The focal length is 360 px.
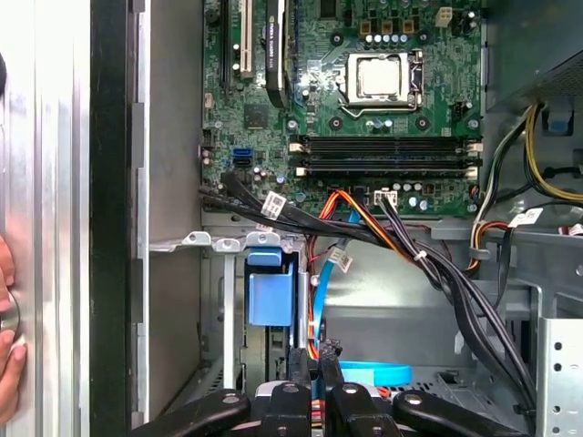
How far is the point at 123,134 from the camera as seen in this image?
169 mm

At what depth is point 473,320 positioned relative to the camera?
220 millimetres

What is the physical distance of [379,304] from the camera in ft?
1.103

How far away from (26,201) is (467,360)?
455 millimetres

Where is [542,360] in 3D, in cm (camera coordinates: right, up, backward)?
(12.0, -6.6, -17.1)

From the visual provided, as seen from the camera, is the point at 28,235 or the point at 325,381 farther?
the point at 28,235

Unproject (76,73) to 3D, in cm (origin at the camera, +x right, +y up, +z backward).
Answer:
(-21.3, 14.7, -35.1)

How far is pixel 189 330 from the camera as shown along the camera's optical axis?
30.2 cm

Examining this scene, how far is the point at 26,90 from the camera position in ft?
1.164

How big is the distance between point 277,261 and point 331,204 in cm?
11.3

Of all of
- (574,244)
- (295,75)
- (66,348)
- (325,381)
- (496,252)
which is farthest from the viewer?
(66,348)

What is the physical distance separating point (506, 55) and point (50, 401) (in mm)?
526

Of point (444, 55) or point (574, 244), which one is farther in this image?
point (444, 55)

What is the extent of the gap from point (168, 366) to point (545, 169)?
1.149 feet

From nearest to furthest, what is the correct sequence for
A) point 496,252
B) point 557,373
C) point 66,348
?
point 557,373, point 496,252, point 66,348

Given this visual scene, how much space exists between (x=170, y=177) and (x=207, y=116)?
0.094 meters

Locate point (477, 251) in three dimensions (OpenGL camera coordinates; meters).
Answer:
(0.148, -0.023, -0.285)

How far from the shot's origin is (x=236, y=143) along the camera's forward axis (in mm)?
324

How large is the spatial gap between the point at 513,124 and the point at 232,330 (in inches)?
11.68

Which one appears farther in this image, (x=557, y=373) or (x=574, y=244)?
(x=574, y=244)

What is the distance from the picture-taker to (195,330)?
319 millimetres

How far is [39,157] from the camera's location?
0.355 metres

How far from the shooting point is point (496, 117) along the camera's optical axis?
1.047 ft
